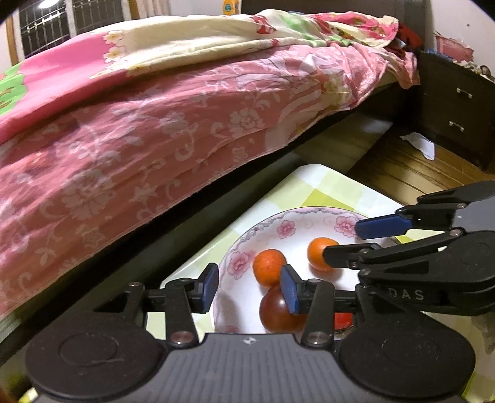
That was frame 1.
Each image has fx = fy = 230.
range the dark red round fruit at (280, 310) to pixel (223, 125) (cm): 16.8
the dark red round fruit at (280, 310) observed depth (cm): 15.0
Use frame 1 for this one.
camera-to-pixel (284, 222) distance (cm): 22.2
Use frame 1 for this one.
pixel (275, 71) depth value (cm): 23.0
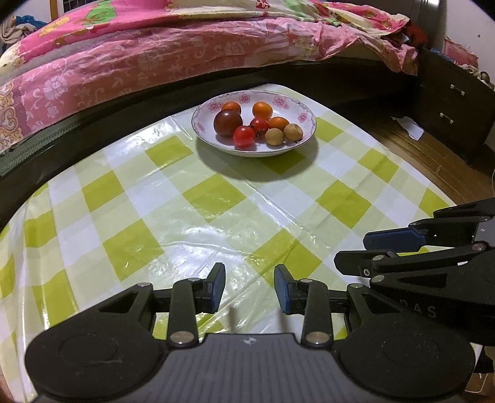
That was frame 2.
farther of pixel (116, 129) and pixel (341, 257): pixel (116, 129)
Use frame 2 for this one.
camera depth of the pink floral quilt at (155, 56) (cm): 28.7
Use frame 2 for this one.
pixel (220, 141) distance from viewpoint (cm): 31.5
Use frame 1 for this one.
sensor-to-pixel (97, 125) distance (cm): 14.4
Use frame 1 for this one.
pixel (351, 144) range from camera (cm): 43.5
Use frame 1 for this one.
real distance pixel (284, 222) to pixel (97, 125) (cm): 19.0
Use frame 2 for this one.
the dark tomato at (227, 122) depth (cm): 30.2
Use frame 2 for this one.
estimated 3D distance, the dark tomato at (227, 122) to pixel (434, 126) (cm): 134.9
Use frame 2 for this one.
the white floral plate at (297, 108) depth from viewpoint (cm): 34.4
